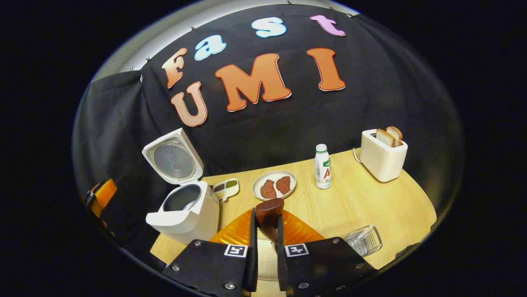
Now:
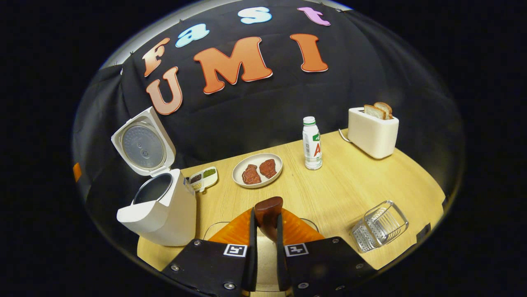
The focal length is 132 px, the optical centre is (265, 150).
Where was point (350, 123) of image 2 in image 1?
[362, 146]
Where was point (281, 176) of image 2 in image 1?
[294, 193]
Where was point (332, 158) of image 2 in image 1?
[341, 178]
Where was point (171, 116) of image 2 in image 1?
[196, 129]
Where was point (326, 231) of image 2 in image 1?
hidden
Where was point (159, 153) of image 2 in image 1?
[188, 167]
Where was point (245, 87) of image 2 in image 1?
[265, 106]
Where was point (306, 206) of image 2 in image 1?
[310, 220]
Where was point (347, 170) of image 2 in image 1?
[352, 191]
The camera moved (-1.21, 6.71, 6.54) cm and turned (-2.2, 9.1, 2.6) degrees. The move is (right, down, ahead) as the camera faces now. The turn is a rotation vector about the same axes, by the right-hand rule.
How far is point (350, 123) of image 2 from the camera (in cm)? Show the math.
In image 1: (362, 146)
Lens distortion: too large to triangulate
Depth by eye ≈ 47.1 cm
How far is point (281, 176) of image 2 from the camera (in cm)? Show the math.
In image 1: (294, 193)
Lens distortion: too large to triangulate
Depth by eye ≈ 45.6 cm
